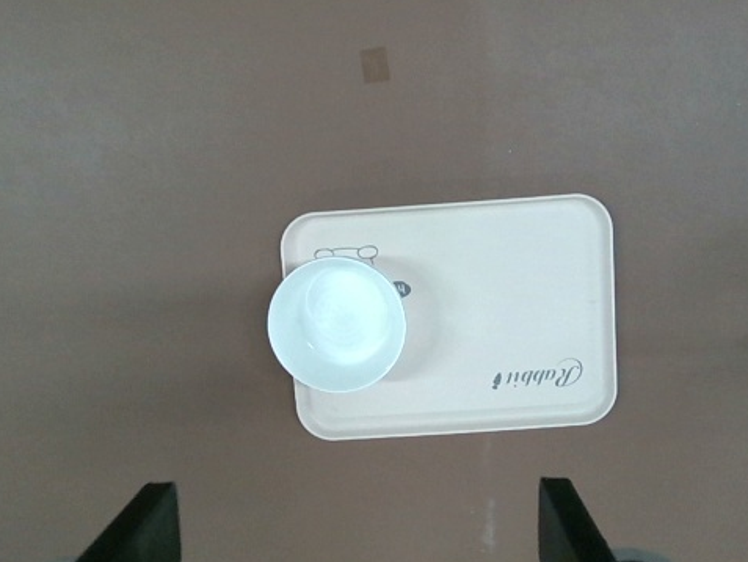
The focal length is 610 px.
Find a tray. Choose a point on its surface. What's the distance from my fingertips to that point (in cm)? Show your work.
Where the fingertips would meet: pixel (361, 491), depth ≈ 16.4 cm
Tray: pixel (505, 281), depth ≈ 57.0 cm
Ahead = object depth − fingertip depth = 57.0 − 16.4 = 40.6 cm
Right of the fingertips ≈ 10.9 cm
Down from the fingertips ≈ -4.3 cm
Straight-line distance = √(ahead² + right² + down²) = √(40.6² + 10.9² + (-4.3)²) = 42.3 cm
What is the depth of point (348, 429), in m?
0.59
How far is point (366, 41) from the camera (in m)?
0.55
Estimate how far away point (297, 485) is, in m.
0.60
